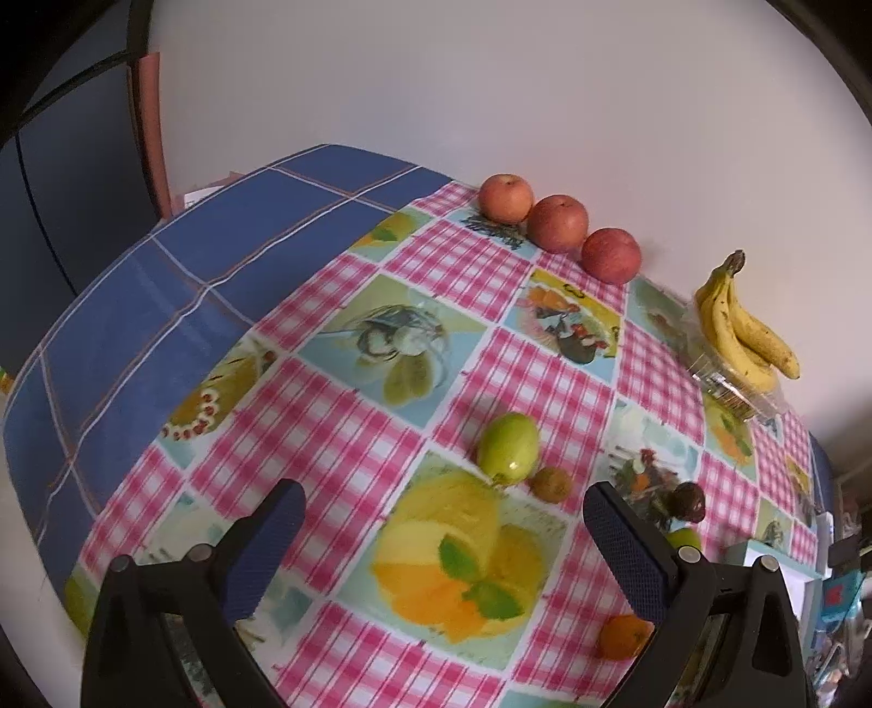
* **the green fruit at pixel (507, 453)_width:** 3.8 cm
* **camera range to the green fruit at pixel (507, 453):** 19.1 cm
